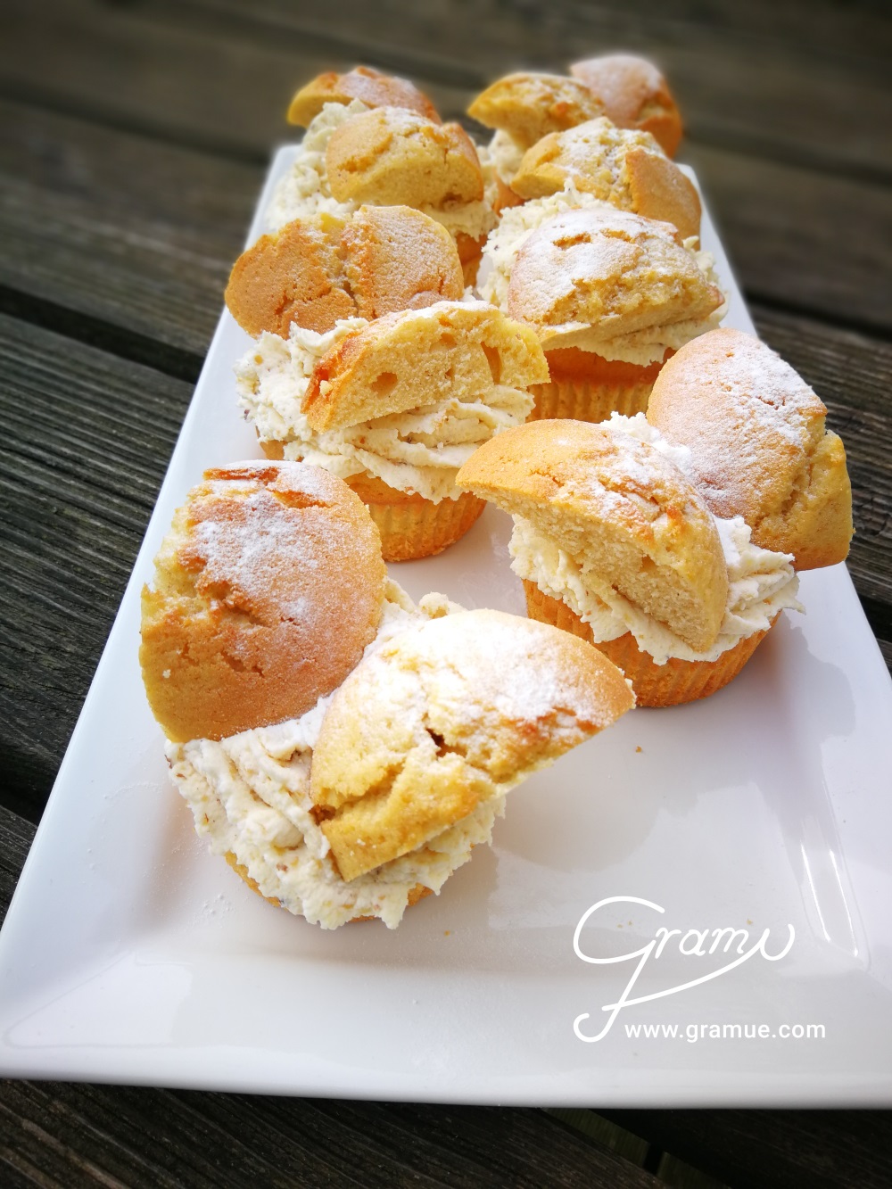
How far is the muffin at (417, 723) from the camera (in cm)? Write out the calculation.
Opposite edges: (208, 471), (599, 733)
Real size ≈ 10.3 cm
Size in the image = √((599 − 208)² + (733 − 471)²) = 471 px
Focal length ≈ 930 px
Distance = focal length × real size ÷ size in the image = 930 × 10.3 ÷ 471 = 20.3 cm
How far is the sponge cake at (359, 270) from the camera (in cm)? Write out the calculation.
Opposite edges: (225, 296), (453, 241)
Real size ≈ 7.2 cm
Size in the image = √((453 − 225)² + (296 − 241)²) = 235 px
Distance = focal length × real size ÷ size in the image = 930 × 7.2 ÷ 235 = 28.5 cm
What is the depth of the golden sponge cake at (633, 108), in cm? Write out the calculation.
Opposite edges: (588, 58), (673, 156)
Real size ≈ 5.9 cm
Size in the image = √((673 − 588)² + (156 − 58)²) = 130 px
Distance = focal length × real size ÷ size in the image = 930 × 5.9 ÷ 130 = 42.2 cm
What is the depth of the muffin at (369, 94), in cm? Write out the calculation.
Opposite edges: (286, 113), (435, 108)
Real size ≈ 6.1 cm
Size in the image = √((435 − 286)² + (113 − 108)²) = 149 px
Distance = focal length × real size ÷ size in the image = 930 × 6.1 ÷ 149 = 38.1 cm
